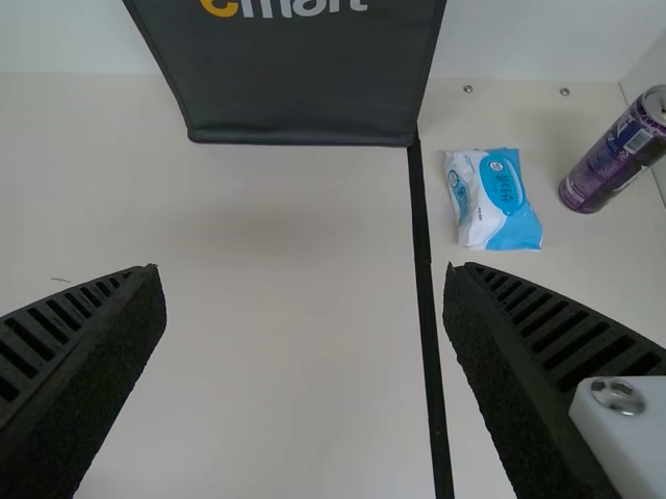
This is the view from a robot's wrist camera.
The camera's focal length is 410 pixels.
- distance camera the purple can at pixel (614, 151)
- 41.6 centimetres
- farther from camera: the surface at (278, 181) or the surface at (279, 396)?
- the surface at (278, 181)
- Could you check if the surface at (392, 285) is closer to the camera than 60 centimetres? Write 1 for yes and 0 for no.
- 1
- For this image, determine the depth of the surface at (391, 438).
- 39.3 centimetres
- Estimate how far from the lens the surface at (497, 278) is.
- 10.2 centimetres
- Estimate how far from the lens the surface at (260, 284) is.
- 45.8 centimetres
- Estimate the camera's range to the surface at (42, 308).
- 8.5 centimetres
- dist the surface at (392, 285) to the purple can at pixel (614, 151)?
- 26.7 centimetres
